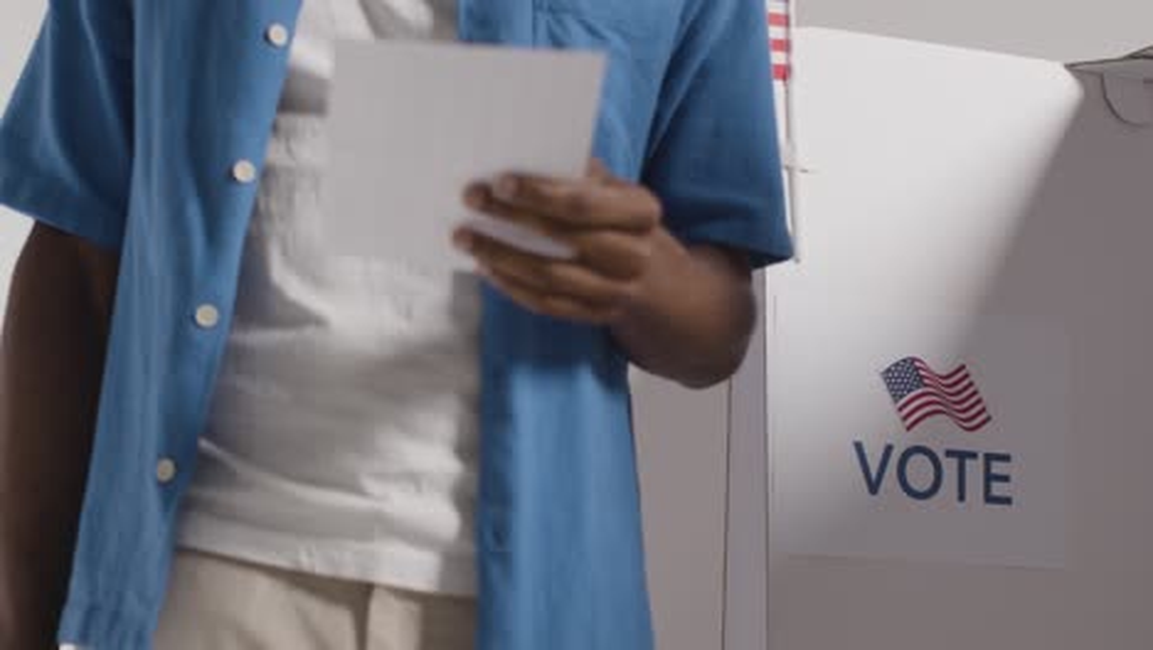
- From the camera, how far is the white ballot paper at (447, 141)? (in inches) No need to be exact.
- 48 inches
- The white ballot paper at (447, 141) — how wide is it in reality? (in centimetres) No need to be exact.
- 16 centimetres
